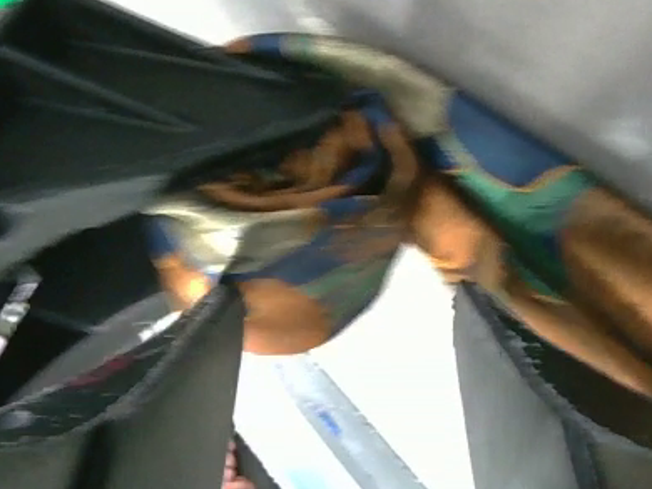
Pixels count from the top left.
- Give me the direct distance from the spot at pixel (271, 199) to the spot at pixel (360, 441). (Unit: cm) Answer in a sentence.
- The straight-line distance between the spot at pixel (271, 199) and the spot at pixel (360, 441) is 27.3 centimetres.
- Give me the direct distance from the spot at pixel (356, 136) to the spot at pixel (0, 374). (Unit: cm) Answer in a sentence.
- The straight-line distance between the spot at pixel (356, 136) and the spot at pixel (0, 374) is 10.9 centimetres.
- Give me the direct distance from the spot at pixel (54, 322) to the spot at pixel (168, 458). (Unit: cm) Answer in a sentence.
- The straight-line distance between the spot at pixel (54, 322) and the spot at pixel (168, 458) is 10.0 centimetres.
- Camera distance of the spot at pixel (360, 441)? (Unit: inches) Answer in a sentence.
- The camera sees the spot at pixel (360, 441) at a depth of 15.0 inches.
